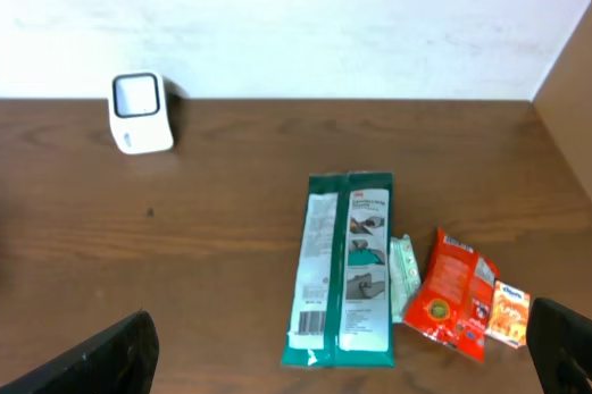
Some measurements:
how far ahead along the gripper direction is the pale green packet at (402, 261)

14.8 inches forward.

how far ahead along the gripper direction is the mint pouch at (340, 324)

11.2 inches forward.

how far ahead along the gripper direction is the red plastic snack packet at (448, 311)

12.0 inches forward.

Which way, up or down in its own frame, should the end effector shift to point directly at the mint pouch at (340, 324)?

In gripper coordinates, the vertical direction toward the mint pouch at (340, 324) is down.

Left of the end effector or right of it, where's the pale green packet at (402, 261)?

Hmm, right.

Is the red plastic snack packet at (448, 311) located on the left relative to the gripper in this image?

nope

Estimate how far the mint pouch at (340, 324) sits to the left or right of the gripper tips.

Maybe 0.3 inches to the right.

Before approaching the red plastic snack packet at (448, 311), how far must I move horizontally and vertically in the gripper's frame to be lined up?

It's 5.8 inches to the right and 10.0 inches down in the gripper's frame.

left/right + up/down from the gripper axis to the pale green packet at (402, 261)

To line the gripper up with the pale green packet at (402, 261) in its own frame, it should move 3.8 inches to the right and 8.9 inches down.

